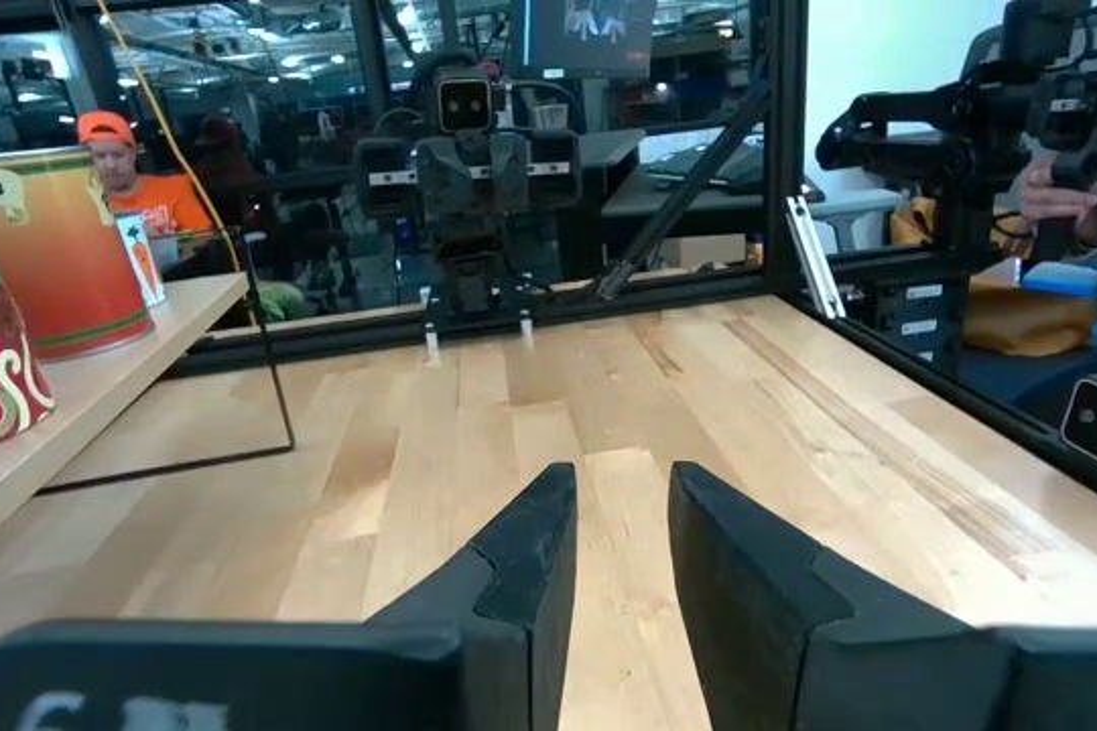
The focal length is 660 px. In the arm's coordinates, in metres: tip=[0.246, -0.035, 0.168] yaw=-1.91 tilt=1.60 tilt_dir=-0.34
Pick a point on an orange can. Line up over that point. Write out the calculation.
Orange can: pixel (31, 191)
Spot straight below the gripper: below the picture
Offset right in the picture ~ -0.252 m
Offset up in the picture ~ 0.215 m
Picture right, in the arm's axes = (cos(yaw), sin(yaw)) = (cos(-1.91), sin(-1.91)) = (-0.333, -0.943)
Picture up, in the arm's axes = (-sin(yaw), cos(yaw)) = (0.943, -0.333)
Move = offset right * picture right + offset up * picture up = -0.252 * (-0.333, -0.943) + 0.215 * (0.943, -0.333) = (0.287, 0.166) m
New position = tip + move = (0.246, -0.035) + (0.287, 0.166) = (0.533, 0.131) m
Length of the move = sqrt(0.287**2 + 0.166**2) = 0.332 m
Already lined up (within 0.02 m)? 0.332 >= 0.02, so no
